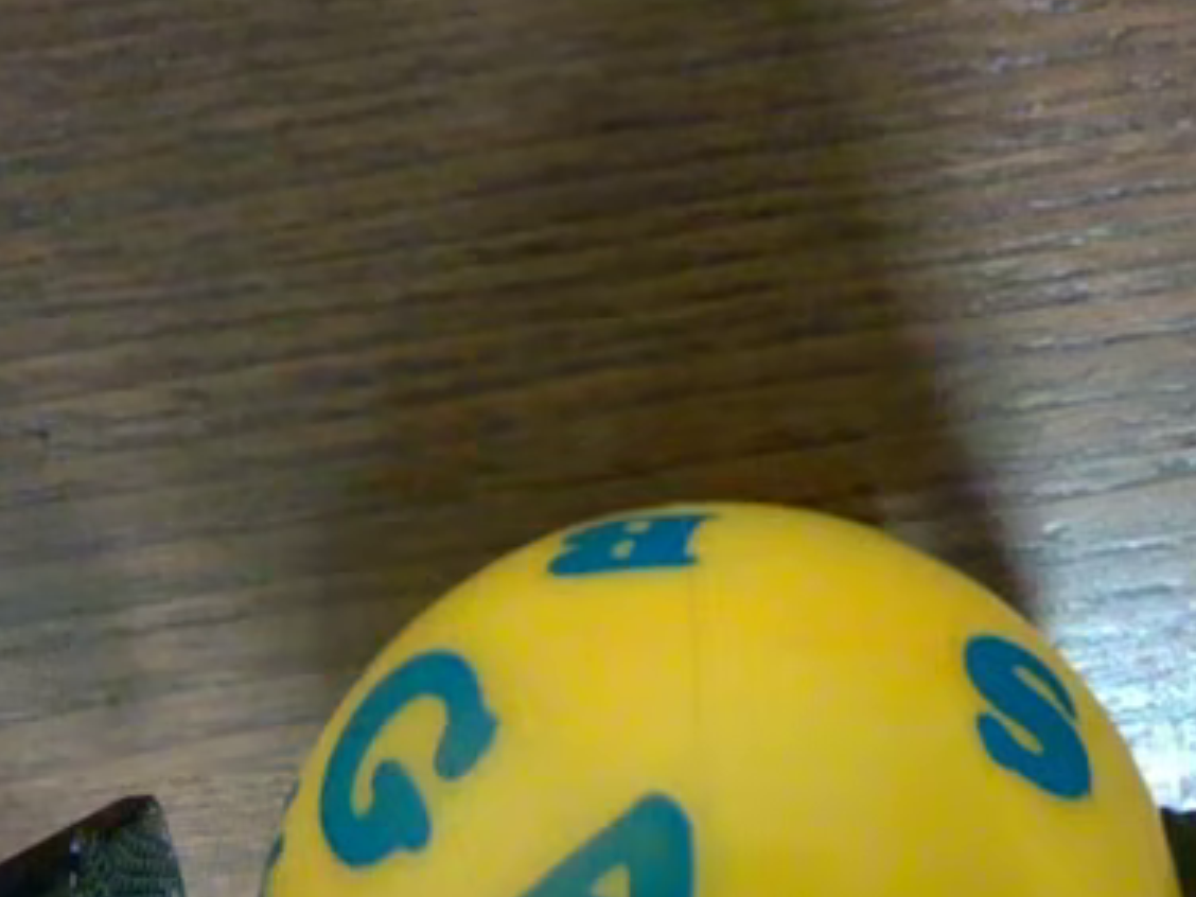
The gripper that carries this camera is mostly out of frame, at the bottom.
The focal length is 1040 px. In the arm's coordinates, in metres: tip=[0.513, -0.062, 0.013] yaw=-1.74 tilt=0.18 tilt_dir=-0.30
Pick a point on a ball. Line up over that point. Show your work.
Ball: pixel (720, 806)
Going straight down, the gripper lands at: (667, 747)
Offset right in the image ~ 0.002 m
Offset up in the image ~ 0.026 m, after correcting for the viewing angle (in raw pixels, the point is below the landing spot)
Image right, in the arm's axes = (cos(yaw), sin(yaw)) = (cos(-1.74), sin(-1.74)) = (-0.168, -0.986)
Image up, in the arm's axes = (-sin(yaw), cos(yaw)) = (0.986, -0.168)
Move = offset right * image right + offset up * image up = 0.002 * (-0.168, -0.986) + 0.026 * (0.986, -0.168) = (0.025, -0.006) m
New position = tip + move = (0.513, -0.062) + (0.025, -0.006) = (0.538, -0.068) m
Distance to move = sqrt(0.025**2 + (-0.006)**2) = 0.026 m
Lined up before the move (within 0.02 m)? 0.026 >= 0.02, so no
